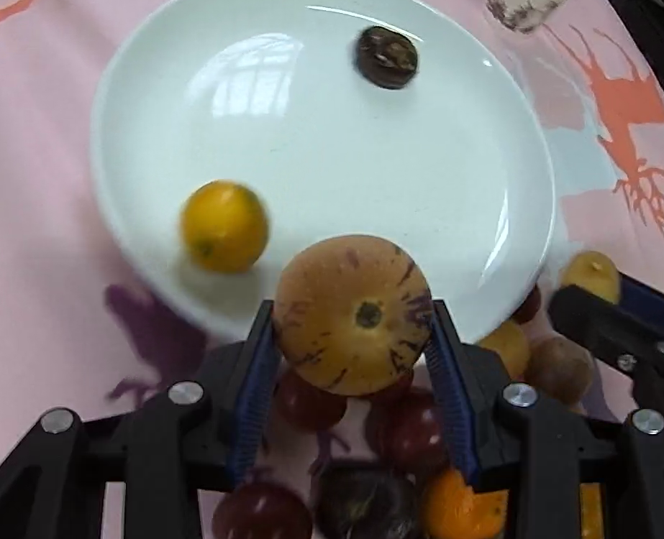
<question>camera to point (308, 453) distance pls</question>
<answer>0.191 m, roughly.</answer>
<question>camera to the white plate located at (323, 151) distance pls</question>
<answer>0.237 m, roughly.</answer>
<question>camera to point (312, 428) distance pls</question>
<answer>0.184 m, roughly.</answer>
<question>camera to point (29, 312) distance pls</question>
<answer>0.174 m, roughly.</answer>
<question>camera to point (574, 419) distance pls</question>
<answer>0.071 m, roughly.</answer>
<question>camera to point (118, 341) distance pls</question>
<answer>0.182 m, roughly.</answer>
